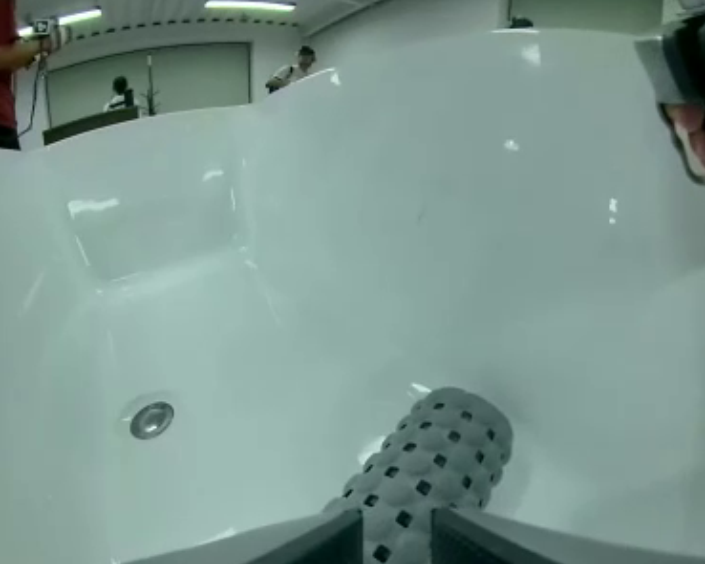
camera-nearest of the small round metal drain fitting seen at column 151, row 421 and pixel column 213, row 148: the small round metal drain fitting seen at column 151, row 421
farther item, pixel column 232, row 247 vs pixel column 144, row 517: pixel column 232, row 247
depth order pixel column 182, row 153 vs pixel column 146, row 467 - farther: pixel column 182, row 153
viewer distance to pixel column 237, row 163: 82.4 centimetres
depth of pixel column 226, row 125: 81.4 centimetres
